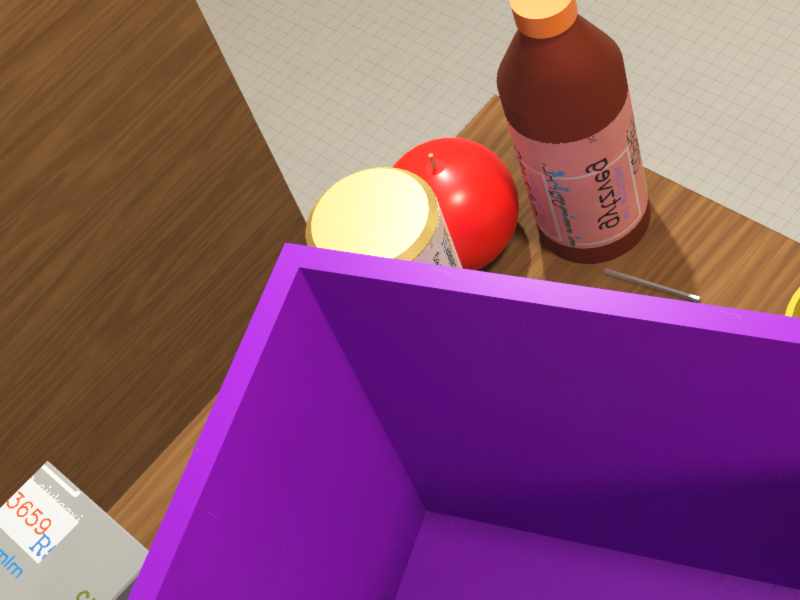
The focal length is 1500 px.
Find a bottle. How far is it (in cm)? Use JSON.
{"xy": [574, 132], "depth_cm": 72.9}
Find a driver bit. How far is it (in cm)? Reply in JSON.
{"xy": [652, 285], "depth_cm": 79.9}
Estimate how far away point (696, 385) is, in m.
0.560
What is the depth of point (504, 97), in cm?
73.6
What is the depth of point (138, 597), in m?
0.520
